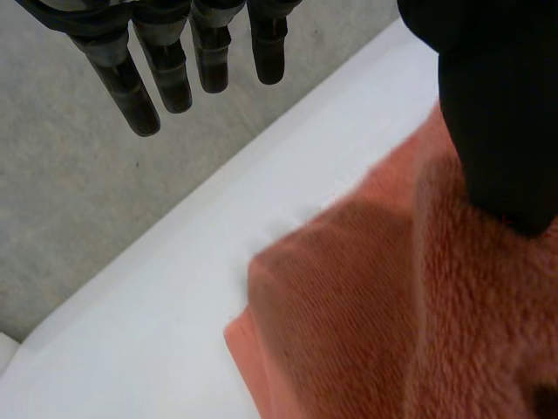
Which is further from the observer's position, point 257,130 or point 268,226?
point 257,130

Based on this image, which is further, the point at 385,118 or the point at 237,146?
the point at 237,146

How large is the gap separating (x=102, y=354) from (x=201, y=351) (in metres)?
0.158

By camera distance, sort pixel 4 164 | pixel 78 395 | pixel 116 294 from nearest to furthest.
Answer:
pixel 78 395 < pixel 116 294 < pixel 4 164

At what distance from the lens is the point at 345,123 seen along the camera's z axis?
0.396 metres

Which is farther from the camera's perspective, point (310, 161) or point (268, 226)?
point (310, 161)

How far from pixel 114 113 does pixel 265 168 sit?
304 mm

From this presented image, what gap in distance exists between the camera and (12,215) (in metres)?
0.555

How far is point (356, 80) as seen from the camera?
518mm

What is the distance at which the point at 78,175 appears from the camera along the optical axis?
0.576 metres

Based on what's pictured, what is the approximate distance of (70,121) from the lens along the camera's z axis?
553mm

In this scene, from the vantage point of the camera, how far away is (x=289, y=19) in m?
0.639

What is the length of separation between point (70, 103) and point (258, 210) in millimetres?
408

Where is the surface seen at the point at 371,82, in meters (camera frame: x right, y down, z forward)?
(0.123, -0.174, 0.455)

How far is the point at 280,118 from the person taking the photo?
66.3 centimetres

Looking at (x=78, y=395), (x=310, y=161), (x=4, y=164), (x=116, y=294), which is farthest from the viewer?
(x=4, y=164)

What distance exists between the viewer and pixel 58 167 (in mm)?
562

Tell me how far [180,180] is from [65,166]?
0.187 m

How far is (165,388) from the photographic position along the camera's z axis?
223 millimetres

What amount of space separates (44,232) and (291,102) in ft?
1.650

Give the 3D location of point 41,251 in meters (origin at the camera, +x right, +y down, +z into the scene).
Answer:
(-0.409, 0.068, 0.582)

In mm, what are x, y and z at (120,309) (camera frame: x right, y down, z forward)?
(-182, 111, 390)

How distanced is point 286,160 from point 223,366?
0.275 meters
